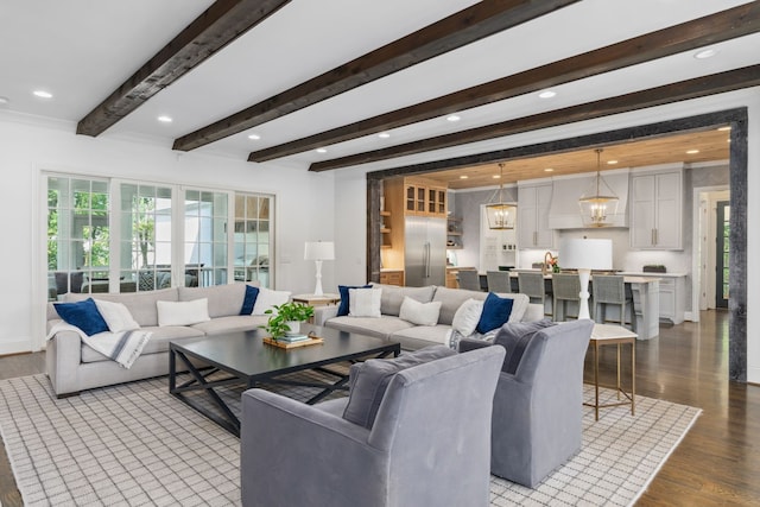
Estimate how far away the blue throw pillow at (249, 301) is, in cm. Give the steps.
Endpoints: (253, 285), (246, 315)
Actual size ≈ 36.9 cm
Size in the image = √((253 − 246)² + (315 − 285)²) = 31 px
Focal length ≈ 450 px
Distance = focal length × actual size ÷ size in the image = 450 × 36.9 ÷ 31 = 535.6 cm
